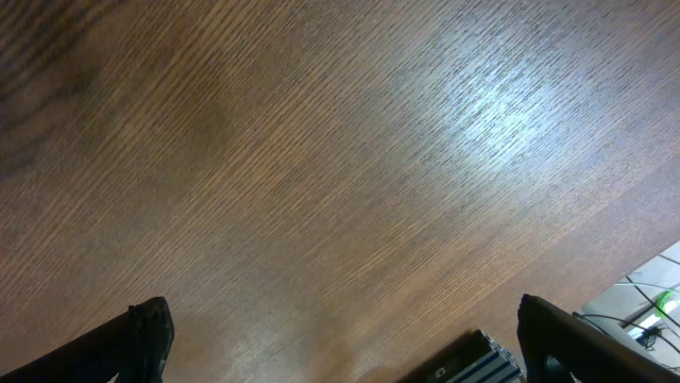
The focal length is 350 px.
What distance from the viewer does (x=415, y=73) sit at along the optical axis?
17.7 cm

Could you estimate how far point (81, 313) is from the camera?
0.706ft

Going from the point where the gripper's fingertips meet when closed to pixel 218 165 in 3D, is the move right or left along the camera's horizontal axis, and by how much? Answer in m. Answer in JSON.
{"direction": "left", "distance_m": 0.063}

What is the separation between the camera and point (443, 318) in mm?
277

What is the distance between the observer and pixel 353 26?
6.36 inches

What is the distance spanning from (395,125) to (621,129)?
149mm

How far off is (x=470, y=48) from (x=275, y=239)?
15.2cm

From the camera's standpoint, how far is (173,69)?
0.517 ft

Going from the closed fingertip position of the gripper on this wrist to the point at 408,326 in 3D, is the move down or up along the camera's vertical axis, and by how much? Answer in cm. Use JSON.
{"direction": "down", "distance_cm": 7.3}

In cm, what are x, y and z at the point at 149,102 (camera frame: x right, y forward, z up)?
(-8.9, 16.3, 4.2)

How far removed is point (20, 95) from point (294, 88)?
122 millimetres

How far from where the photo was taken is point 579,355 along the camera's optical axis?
0.07 metres

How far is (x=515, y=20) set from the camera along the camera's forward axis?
17.2 centimetres

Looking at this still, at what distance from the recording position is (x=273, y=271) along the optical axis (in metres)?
0.22

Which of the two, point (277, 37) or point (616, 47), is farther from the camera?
point (616, 47)

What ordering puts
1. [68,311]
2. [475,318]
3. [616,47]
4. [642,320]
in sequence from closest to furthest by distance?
[616,47]
[68,311]
[475,318]
[642,320]

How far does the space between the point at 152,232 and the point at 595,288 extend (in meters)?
0.34

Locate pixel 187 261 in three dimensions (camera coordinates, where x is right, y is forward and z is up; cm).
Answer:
(-9.1, 20.9, -4.3)

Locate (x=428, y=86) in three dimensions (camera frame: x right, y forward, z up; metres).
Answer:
(0.048, 0.182, 0.055)

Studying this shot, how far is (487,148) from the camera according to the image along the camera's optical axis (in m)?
0.21

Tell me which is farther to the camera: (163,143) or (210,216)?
(210,216)

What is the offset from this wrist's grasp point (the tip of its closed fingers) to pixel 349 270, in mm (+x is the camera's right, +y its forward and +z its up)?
(8, 140, -20)

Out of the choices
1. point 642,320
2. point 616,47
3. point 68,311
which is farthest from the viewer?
point 642,320

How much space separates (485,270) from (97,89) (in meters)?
0.27

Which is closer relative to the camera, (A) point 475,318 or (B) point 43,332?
(B) point 43,332

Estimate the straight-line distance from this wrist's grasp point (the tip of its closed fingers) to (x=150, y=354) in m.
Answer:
0.05

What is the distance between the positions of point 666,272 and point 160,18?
1358 millimetres
